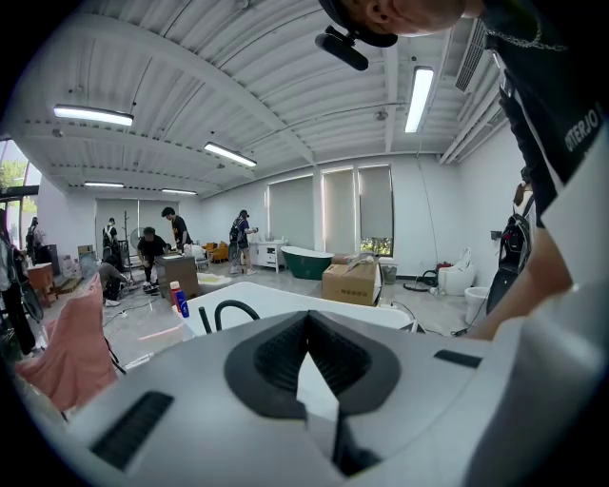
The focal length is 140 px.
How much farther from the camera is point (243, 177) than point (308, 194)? approx. 1.8 feet
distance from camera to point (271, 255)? approx. 11.8 feet
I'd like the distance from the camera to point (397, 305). approx. 5.8 feet
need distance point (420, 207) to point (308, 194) approx. 8.6 feet
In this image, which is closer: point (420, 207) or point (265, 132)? point (265, 132)
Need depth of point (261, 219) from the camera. approx. 14.1 feet
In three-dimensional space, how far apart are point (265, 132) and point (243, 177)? approx. 7.7 feet
